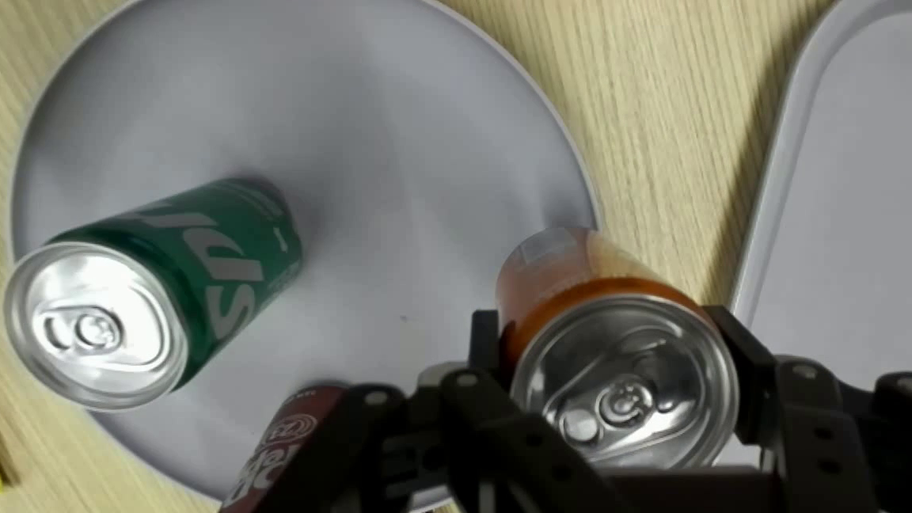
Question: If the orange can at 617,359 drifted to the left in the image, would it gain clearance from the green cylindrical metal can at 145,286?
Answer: No.

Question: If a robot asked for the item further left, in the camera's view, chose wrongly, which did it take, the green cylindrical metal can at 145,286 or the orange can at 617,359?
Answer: The orange can.

